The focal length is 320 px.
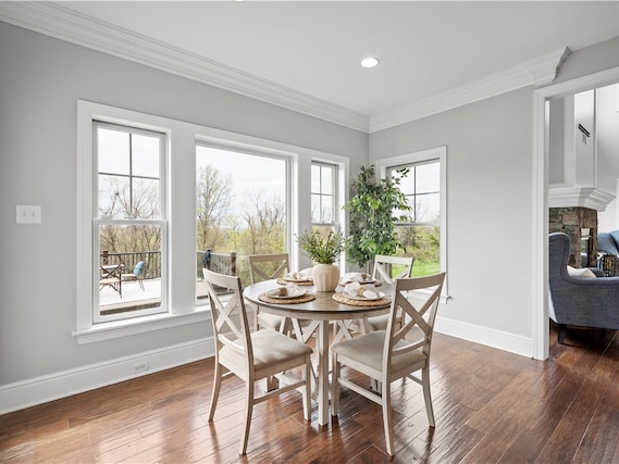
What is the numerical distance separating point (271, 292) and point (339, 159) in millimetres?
2600

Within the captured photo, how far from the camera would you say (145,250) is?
2.84 metres

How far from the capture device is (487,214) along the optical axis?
10.9ft

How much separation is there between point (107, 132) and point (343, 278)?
226 centimetres

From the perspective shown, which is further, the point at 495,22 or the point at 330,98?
the point at 330,98

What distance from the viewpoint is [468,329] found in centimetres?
346

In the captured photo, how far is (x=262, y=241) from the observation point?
3.67 meters

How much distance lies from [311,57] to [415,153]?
180 cm

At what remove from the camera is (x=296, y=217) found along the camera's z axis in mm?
3813

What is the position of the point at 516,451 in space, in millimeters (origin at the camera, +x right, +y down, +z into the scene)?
(1130, 1200, 1727)

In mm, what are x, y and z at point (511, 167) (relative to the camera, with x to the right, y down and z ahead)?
(2000, -633, 3124)

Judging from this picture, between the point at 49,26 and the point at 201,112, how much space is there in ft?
3.74

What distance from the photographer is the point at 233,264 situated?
11.2 ft

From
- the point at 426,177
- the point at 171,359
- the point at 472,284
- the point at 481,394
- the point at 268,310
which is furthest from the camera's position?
the point at 426,177

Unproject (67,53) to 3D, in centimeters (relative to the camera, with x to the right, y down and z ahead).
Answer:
(-175, -129, 239)

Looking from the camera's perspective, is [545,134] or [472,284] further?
[472,284]

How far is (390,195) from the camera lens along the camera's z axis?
4003 mm

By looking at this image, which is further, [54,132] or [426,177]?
[426,177]

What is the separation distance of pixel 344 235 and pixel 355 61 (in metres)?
2.11

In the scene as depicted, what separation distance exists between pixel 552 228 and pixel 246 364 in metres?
4.69

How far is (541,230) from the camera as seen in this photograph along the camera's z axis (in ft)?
9.48

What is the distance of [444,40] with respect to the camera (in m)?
2.58

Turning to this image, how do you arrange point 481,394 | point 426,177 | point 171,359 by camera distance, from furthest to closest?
point 426,177
point 171,359
point 481,394
